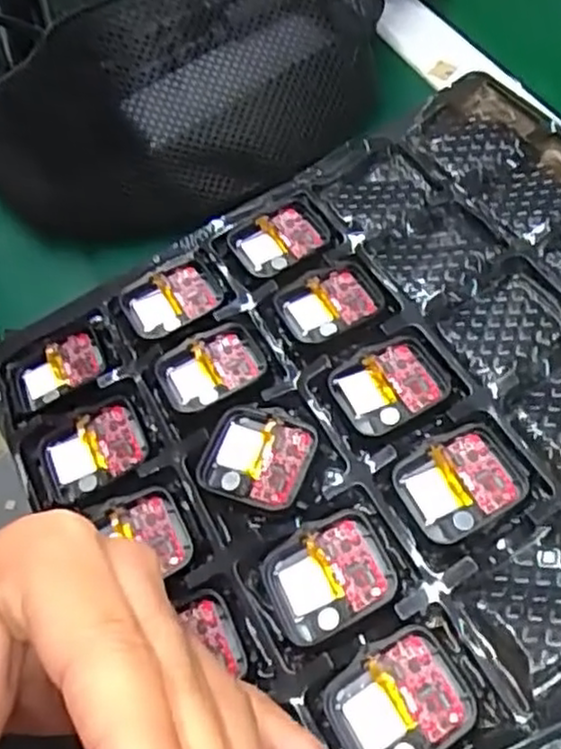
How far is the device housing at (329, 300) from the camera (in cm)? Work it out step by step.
Edge pixels: (285, 327), (367, 286)
Real span ≈ 3.9 cm
Span in the image = √((367 - 285)² + (327 - 286)²) = 92 px
Focal length ≈ 720 px
Distance from the camera = focal length · real span / span in the image = 720 · 3.9 / 92 = 30.5 cm
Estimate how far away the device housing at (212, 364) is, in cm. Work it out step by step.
Edge pixels: (164, 392), (256, 344)
Real span ≈ 4.3 cm
Span in the image = √((256 - 164)² + (392 - 344)²) = 104 px
Distance from the camera = focal length · real span / span in the image = 720 · 4.3 / 104 = 29.8 cm
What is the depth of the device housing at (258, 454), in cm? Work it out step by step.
Edge pixels: (214, 439), (305, 477)
Real span ≈ 3.7 cm
Span in the image = √((305 - 214)² + (477 - 439)²) = 99 px
Distance from the camera = focal length · real span / span in the image = 720 · 3.7 / 99 = 26.9 cm
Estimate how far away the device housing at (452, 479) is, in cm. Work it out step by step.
Edge pixels: (412, 518), (503, 453)
Real span ≈ 4.0 cm
Span in the image = √((503 - 412)² + (518 - 453)²) = 112 px
Distance from the camera = focal length · real span / span in the image = 720 · 4.0 / 112 = 25.7 cm
